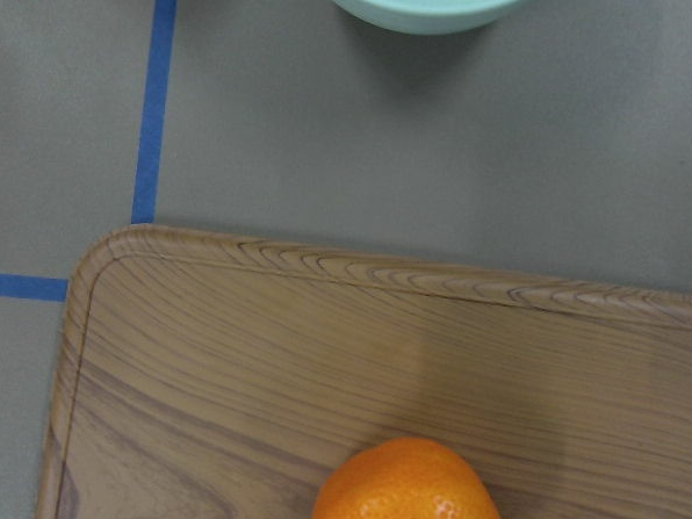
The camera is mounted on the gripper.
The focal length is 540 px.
[request] depth of the point at <556, 103>
Measure in centimetres. Format: JSON
[reply] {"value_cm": 23.8}
[request] Estimate the camera's range to the point at <608, 470>. Measure in centimetres. Format: JSON
[reply] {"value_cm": 21.2}
[request] Find the distance between the point at <550, 84> and the camera. Measure in centimetres. Format: JSON
[reply] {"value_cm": 23.9}
[request] What's the distance to the point at <353, 43> from the camera position? Measure in centimetres. Format: JSON
[reply] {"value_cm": 24.4}
[request] is the point at <534, 423> further away than 38 centimetres from cam
Format: JSON
[reply] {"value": false}
